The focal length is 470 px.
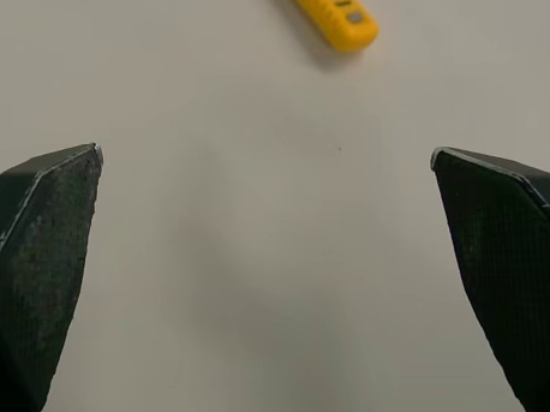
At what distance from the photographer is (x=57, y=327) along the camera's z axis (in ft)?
0.24

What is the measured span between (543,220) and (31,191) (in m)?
0.07

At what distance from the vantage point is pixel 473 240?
85 millimetres

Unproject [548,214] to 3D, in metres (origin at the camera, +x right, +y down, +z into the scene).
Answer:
(0.038, 0.001, 0.067)

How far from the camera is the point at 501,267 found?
0.252ft

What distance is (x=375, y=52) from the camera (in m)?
0.18

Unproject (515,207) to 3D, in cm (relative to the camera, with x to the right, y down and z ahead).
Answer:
(3.6, 0.0, 7.2)

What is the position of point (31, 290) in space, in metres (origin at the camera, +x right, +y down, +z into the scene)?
(-0.034, 0.012, 0.064)

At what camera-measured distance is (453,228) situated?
0.09m

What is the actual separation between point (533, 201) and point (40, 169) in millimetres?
73

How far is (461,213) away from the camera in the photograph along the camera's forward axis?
90 millimetres

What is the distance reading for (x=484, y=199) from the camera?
0.08 meters

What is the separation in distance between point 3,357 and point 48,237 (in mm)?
18

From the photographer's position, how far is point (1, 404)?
0.202 feet

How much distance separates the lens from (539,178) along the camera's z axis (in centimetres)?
7.2

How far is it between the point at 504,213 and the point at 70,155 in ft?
0.24

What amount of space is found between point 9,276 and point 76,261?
23 mm
